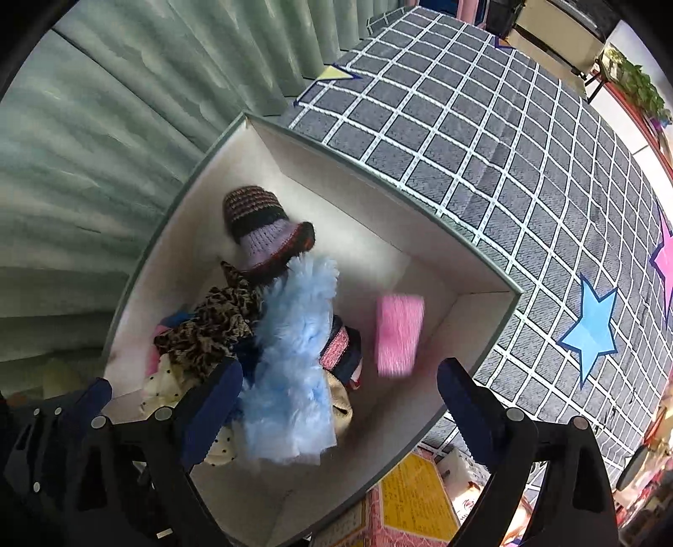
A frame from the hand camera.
How much jaw opening does the pink sponge at <398, 312> require?
Answer:
About 2.6 centimeters.
The box at <386, 244> and the pink sponge at <398, 312>: which one is nearer to the camera?
Answer:
The pink sponge.
What's the distance to the striped knit hat at <258, 223> from the camera position?
Answer:
About 17.7 centimeters.
